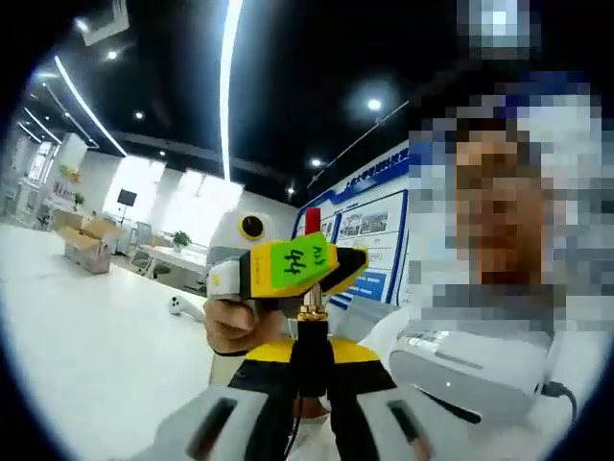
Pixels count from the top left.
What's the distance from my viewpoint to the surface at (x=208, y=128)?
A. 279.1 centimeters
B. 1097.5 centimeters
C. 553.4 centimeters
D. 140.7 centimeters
A
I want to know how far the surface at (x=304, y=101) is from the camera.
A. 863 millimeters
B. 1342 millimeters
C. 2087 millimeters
C
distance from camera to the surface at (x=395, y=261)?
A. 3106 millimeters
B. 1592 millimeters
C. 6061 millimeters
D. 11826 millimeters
B
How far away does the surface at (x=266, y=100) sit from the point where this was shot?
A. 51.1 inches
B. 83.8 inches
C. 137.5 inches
B
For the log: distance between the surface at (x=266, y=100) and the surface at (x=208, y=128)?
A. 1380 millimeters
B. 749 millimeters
A
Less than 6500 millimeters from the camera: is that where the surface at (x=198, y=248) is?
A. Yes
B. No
A
